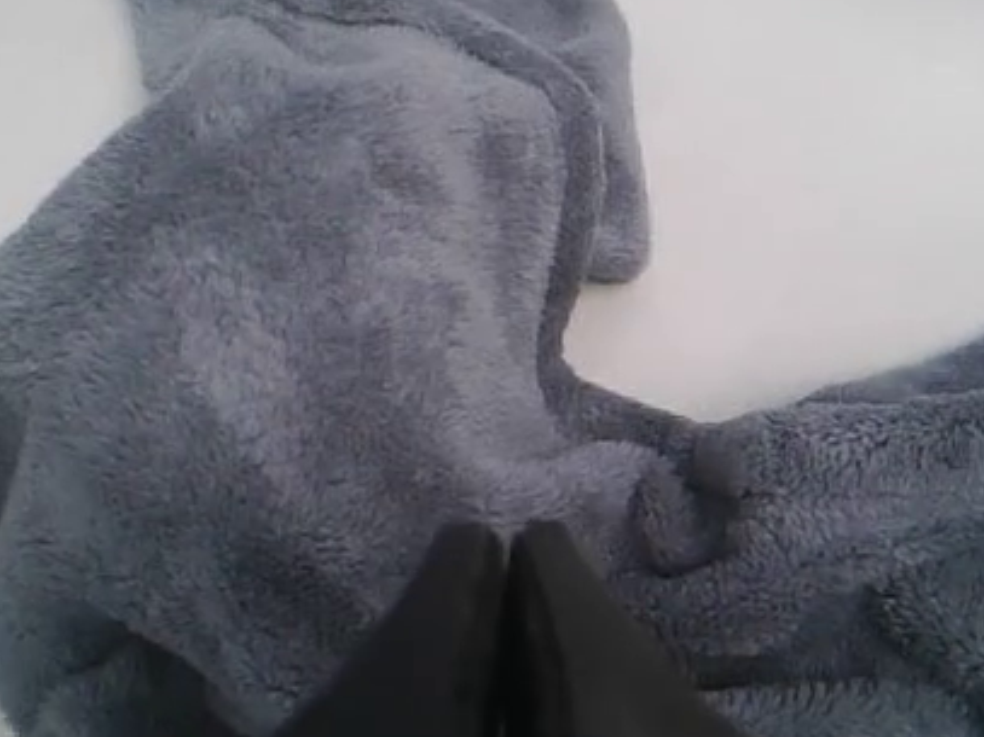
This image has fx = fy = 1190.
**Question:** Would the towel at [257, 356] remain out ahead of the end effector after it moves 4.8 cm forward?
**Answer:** yep

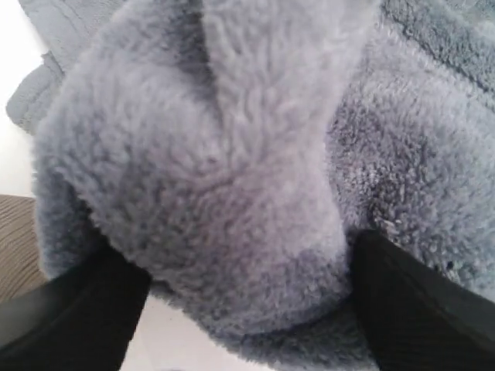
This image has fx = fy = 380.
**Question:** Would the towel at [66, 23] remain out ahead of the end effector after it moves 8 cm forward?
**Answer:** yep

